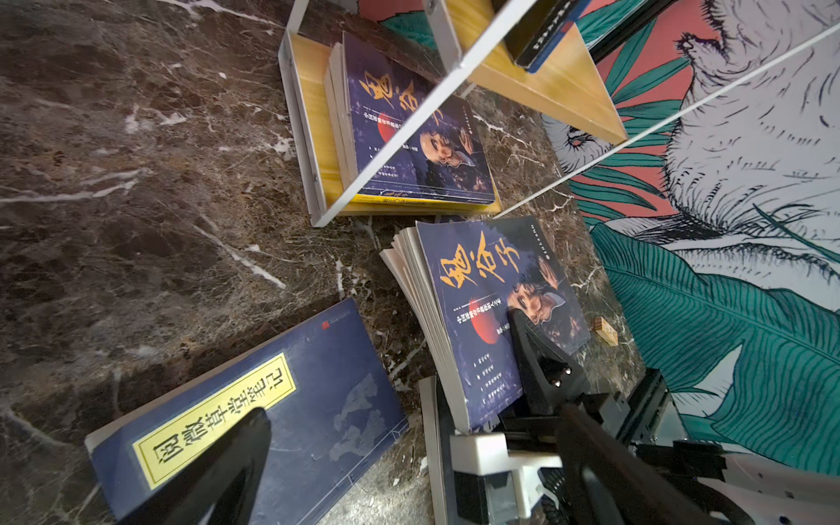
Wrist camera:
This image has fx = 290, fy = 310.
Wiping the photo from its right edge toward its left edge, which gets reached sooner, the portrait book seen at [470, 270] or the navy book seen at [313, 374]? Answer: the portrait book
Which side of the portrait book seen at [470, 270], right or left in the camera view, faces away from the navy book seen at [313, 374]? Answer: right
